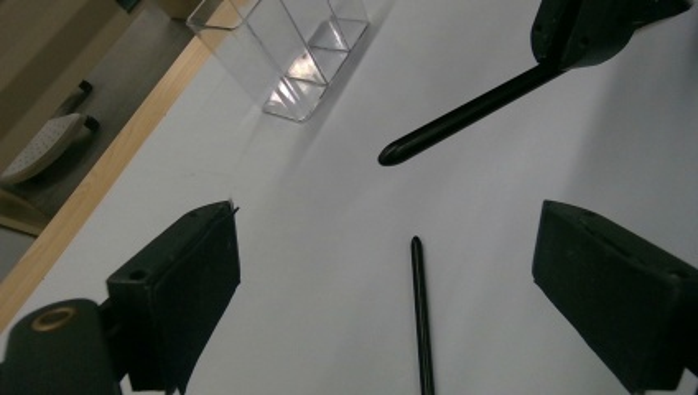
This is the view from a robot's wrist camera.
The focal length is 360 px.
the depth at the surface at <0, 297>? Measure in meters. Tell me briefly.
Looking through the camera, the surface at <0, 297> is about 0.385m away.
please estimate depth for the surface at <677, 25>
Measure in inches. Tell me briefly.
From where the picture was taken, the surface at <677, 25> is about 9.2in away.
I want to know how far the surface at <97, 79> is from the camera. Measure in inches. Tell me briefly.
In this image, the depth of the surface at <97, 79> is roughly 72.7in.
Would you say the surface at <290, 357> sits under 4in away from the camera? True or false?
false
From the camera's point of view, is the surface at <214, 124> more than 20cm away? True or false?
true
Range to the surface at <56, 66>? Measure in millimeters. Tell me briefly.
From the viewpoint of this photo, the surface at <56, 66> is 1160mm away.
